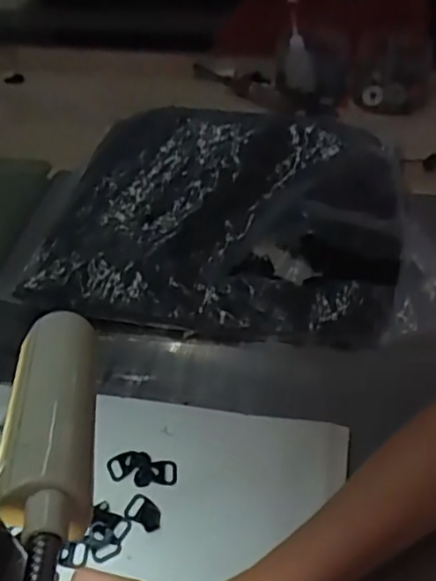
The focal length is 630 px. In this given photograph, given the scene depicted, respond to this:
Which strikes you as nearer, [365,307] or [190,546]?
[190,546]

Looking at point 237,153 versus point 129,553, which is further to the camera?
point 237,153

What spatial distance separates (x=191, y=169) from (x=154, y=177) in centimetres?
3.3

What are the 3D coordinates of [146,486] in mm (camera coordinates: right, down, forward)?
(-43, 117, 371)

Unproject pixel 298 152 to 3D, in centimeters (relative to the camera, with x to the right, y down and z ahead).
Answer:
(7.0, -11.9, 54.9)

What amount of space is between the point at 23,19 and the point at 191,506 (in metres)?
1.14

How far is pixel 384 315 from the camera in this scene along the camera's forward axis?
1.437 ft

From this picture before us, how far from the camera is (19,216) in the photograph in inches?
20.77

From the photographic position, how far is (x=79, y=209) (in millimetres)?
502

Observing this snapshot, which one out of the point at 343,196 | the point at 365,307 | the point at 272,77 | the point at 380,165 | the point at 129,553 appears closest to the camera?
the point at 129,553

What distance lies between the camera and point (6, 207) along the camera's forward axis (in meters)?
0.54

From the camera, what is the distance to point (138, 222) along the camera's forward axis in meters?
0.49

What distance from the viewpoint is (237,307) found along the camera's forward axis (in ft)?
1.47

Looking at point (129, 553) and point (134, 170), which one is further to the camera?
point (134, 170)

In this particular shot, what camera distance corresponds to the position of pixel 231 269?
0.46m

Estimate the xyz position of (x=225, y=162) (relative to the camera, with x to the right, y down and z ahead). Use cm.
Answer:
(0.6, -10.7, 53.2)

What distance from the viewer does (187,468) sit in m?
0.38

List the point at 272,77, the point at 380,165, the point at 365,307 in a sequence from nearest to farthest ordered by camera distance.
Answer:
the point at 365,307
the point at 380,165
the point at 272,77

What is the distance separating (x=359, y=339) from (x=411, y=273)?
0.220 ft

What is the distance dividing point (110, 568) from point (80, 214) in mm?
267

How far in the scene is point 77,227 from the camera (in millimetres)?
487

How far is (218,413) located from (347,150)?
0.27 meters

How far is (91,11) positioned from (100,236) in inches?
35.78
